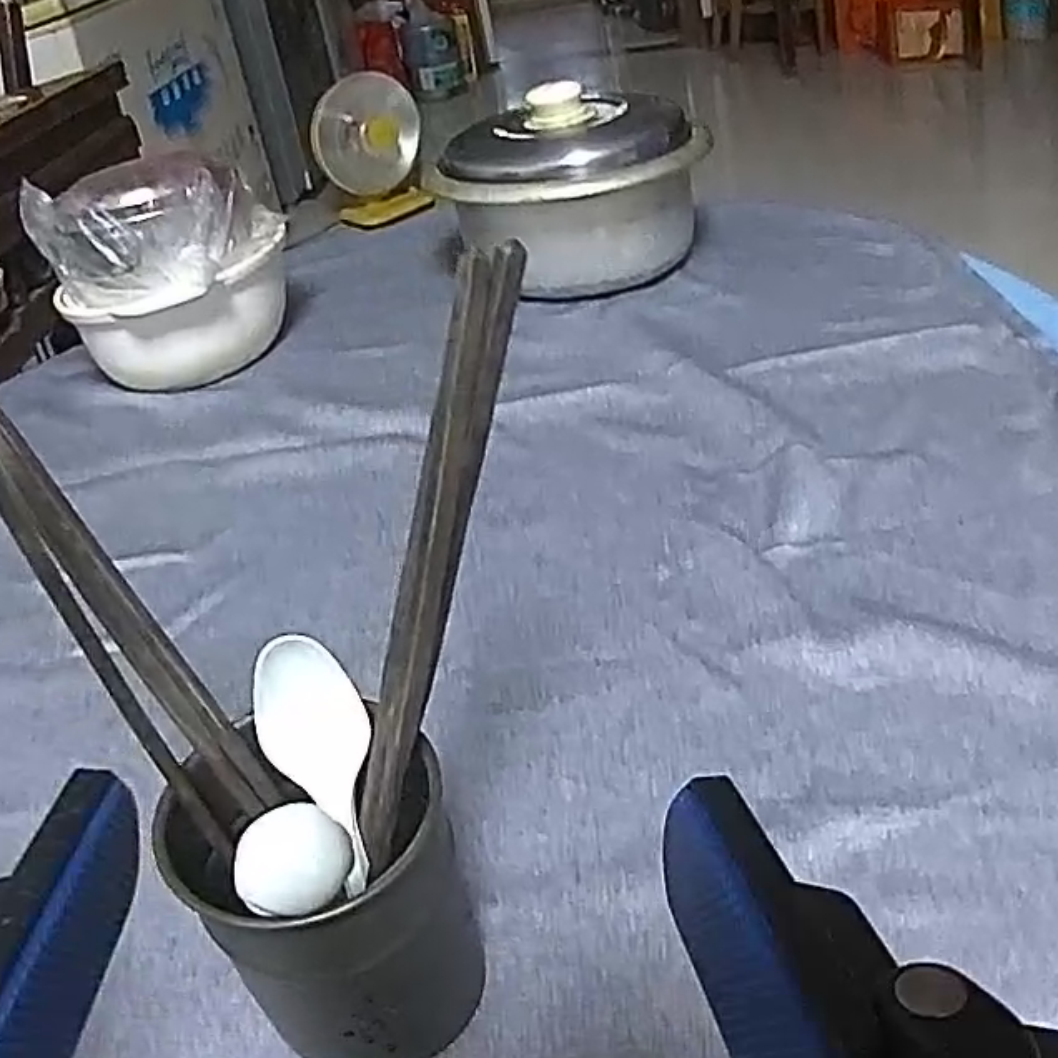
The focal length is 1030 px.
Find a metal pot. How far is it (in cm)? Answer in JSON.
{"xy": [583, 173], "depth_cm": 65.9}
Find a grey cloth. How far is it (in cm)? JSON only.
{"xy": [804, 526], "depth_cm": 46.1}
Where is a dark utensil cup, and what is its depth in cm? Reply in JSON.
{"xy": [370, 985], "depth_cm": 25.6}
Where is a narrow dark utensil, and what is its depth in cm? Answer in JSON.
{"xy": [489, 278], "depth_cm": 22.5}
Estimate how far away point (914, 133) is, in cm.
275.0
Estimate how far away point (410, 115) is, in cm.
280.5
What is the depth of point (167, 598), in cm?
53.2
